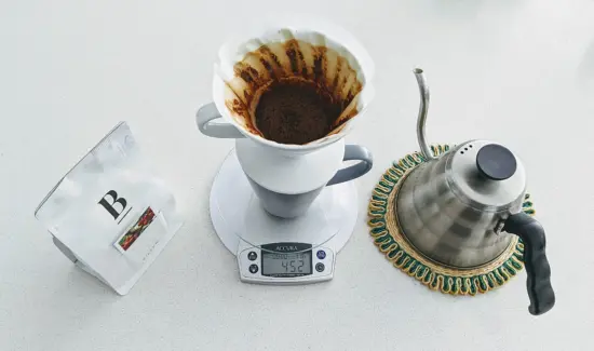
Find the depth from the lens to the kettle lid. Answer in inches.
32.9
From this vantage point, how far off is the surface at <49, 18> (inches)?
41.9
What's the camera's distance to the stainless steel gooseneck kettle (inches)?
33.7
